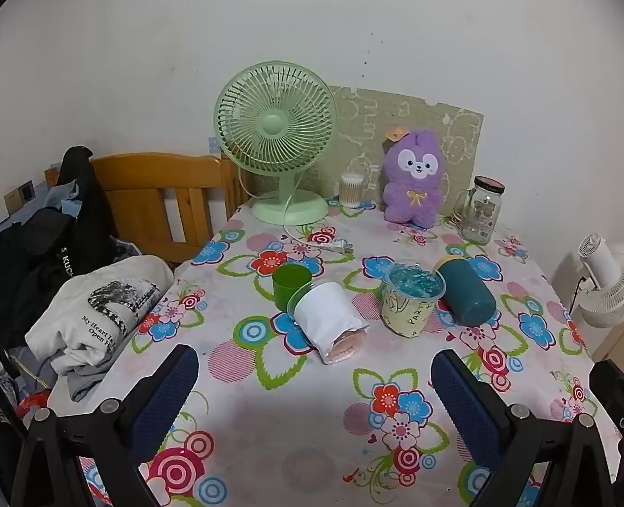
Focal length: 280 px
Question: From the camera, how far is the dark teal cup located at (465, 293), in cm? A rough figure will do.
Answer: 34

Question: Is the camera closer to the wooden headboard located at (160, 195) than to the floral tablecloth located at (310, 405)? True or false?
Answer: False.

Question: Which is the closer of the two, the green desk fan located at (276, 140) or the green cup located at (291, 285)?
Answer: green cup

Question: Let me know whether point (115, 188) is farther from the camera than 40 cm. True or false?
Answer: True.

Question: please estimate depth for the cotton-swab jar located at (351, 189)
(in cm) A rough figure will do.
Answer: 65

Question: Need depth of the purple plush toy located at (415, 177) from the camera. (in cm) A rough figure will do.
Answer: 56

Question: point (478, 89) or point (297, 472) nearer to camera
Answer: point (297, 472)

